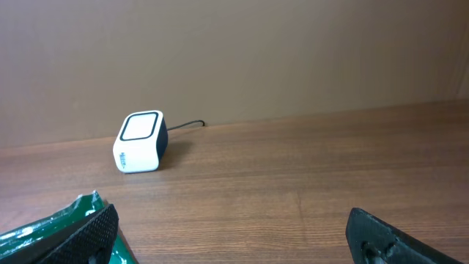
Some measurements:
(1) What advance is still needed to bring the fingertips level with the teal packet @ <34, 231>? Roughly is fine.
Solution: Approx. 7 inches.
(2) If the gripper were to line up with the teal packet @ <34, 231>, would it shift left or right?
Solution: Looks like left.
